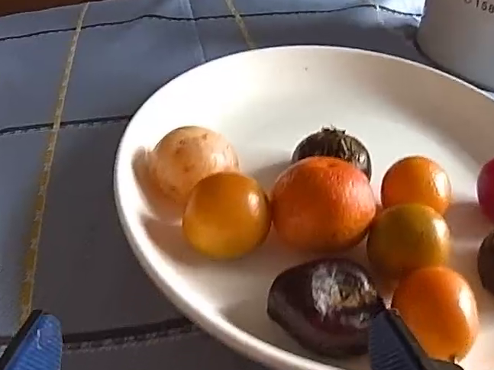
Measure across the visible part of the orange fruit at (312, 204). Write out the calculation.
Physical span: about 4.5 cm
Endpoints: (271, 204), (376, 204)
Span in the image = 376 - 271 = 105 px
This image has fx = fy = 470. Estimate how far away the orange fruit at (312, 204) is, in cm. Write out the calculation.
Depth = focal length * physical span / span in the image = 470 * 4.5 / 105 = 20.1 cm
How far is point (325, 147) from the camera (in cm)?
22.9
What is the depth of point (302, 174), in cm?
19.5
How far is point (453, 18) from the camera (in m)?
0.354
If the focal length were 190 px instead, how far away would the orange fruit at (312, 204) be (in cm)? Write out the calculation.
Depth = focal length * physical span / span in the image = 190 * 4.5 / 105 = 8.1 cm
